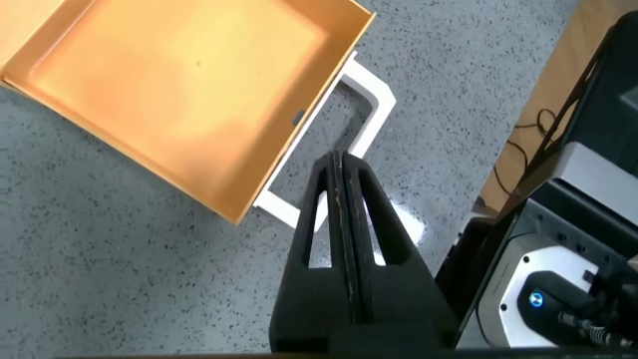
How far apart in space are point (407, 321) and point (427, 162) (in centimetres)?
26.9

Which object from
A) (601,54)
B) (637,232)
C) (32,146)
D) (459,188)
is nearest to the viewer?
(32,146)

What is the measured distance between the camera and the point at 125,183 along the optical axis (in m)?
0.268

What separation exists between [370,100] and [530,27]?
21.9 centimetres

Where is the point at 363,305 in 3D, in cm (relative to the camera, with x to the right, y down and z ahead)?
(1.1, 2.8, 7.2)

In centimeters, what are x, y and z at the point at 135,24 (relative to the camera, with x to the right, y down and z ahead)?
(-15.4, -13.3, 27.6)

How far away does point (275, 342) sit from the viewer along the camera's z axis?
0.068 metres

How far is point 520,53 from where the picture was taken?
0.345m

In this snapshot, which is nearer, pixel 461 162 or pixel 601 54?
pixel 461 162

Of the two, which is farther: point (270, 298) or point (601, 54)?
point (601, 54)

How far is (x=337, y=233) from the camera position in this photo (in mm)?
90

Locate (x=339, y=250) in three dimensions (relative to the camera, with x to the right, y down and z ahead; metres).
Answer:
(0.007, 0.019, 0.086)

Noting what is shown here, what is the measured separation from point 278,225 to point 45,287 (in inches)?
7.46

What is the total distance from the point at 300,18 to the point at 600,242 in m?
0.436

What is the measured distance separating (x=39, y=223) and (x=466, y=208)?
377mm

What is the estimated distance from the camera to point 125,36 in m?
0.274

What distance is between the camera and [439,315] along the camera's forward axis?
2.72 inches

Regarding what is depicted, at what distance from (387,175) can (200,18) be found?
223 millimetres

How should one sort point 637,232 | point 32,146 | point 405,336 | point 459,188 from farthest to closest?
point 637,232, point 459,188, point 32,146, point 405,336

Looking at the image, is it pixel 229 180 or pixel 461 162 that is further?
pixel 461 162

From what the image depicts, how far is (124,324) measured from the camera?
0.849 feet

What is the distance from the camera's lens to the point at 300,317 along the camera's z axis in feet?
0.231

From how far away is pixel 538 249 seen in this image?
0.368 metres
